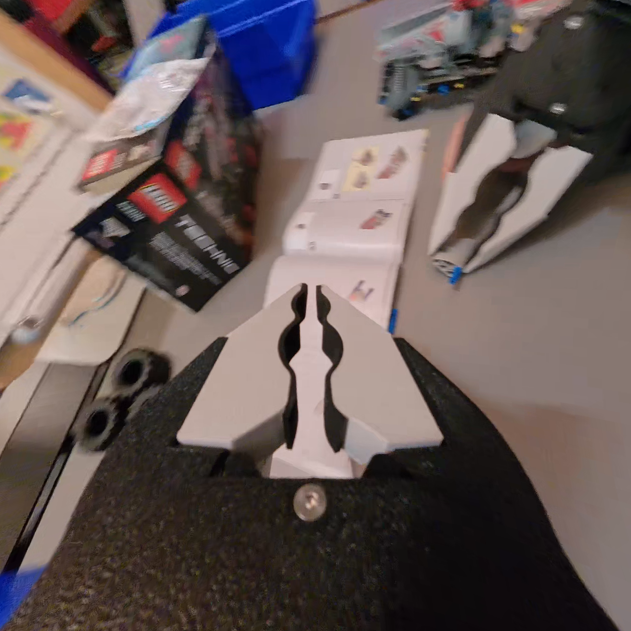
At what distance from the camera does the crumpled plastic bag at (153,97) appear (cm)? No need to be exact. Format: JSON
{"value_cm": 25}
Work out how far the open booklet at (350,216) is from the camera's viewpoint. I need it in cm. No need to be exact. Format: JSON
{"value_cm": 29}
What's the distance to the table at (514,342) from the camera position (cm)? No need to be exact. Format: JSON
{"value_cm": 21}
